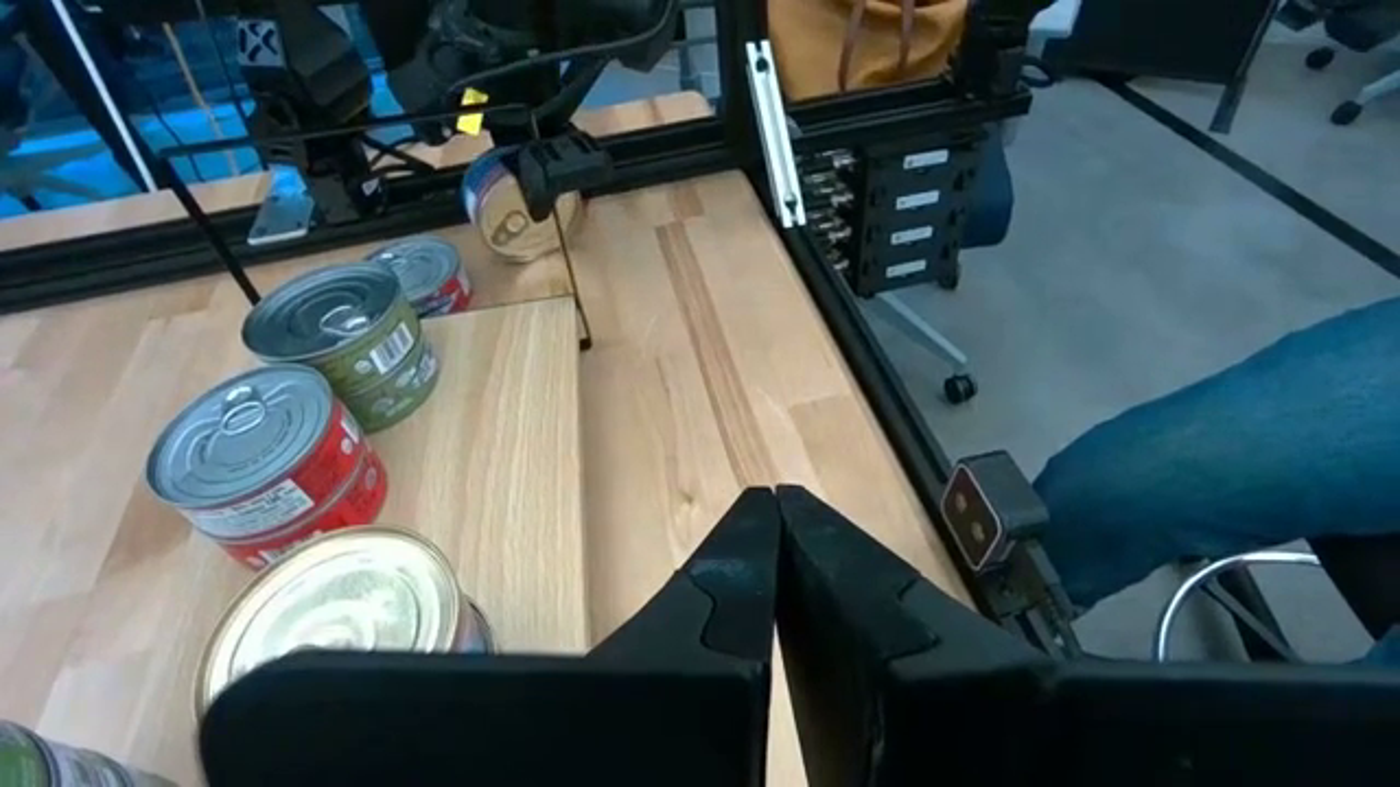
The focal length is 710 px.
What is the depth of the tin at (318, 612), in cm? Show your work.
Physical span ≈ 8.2 cm
Opposite edges: (210, 637), (456, 582)
Span in pixels = √((456 - 210)² + (637 - 582)²) = 252 px
Distance from the camera = focal length · physical span / span in pixels = 710 · 8.2 / 252 = 23.1 cm
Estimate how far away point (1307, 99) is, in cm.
216.9
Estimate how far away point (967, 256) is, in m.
1.797
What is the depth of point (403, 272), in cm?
53.0
